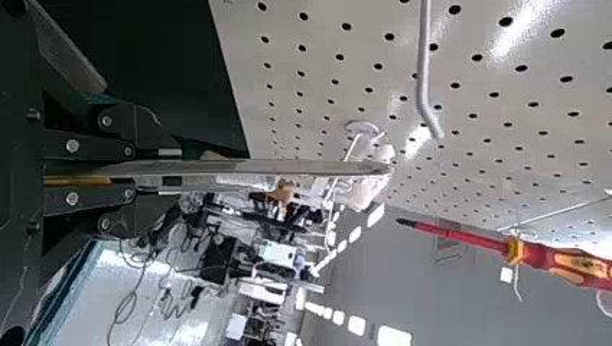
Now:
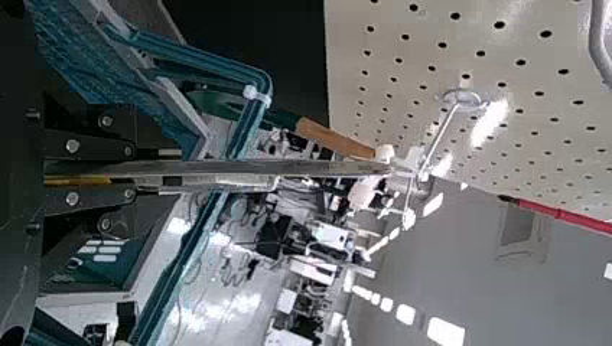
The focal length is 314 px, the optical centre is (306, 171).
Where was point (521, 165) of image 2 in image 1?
[425, 185]
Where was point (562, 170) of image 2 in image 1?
[457, 189]
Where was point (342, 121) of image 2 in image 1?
[260, 148]
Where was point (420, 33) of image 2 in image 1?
[313, 72]
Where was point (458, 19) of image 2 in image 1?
[342, 60]
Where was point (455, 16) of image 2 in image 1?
[339, 57]
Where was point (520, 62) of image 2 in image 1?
[402, 98]
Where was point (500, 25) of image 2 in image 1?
[378, 66]
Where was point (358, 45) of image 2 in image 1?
[260, 79]
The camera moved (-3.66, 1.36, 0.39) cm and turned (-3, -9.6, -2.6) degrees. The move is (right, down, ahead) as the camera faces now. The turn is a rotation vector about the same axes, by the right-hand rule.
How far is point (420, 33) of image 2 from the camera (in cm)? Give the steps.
Match in image 1: (313, 72)
Lens distortion: small
With the camera's turn undone = (313, 72) rotated by (3, 9.6, 2.6) degrees = (372, 53)
Shift in x = 372 - 420 = -48 px
Pixels from centre = 372 - 306 = 66 px
Depth = (focal length · move right - pixels from centre · move ahead) / shift = (314 · (-3.66) - 66 · 0.39) / (-48) = (-1149.24 - 25.74) / (-48) = -1174.98 / (-48) = 24.5 cm
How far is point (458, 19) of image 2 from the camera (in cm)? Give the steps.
Match in image 1: (342, 60)
Lens distortion: small
With the camera's turn undone = (342, 60) rotated by (3, 9.6, 2.6) degrees = (404, 40)
Shift in x = 404 - 458 = -54 px
Pixels from centre = 404 - 306 = 98 px
Depth = (focal length · move right - pixels from centre · move ahead) / shift = (314 · (-3.66) - 98 · 0.39) / (-54) = (-1149.24 - 38.22) / (-54) = -1187.46 / (-54) = 22.0 cm
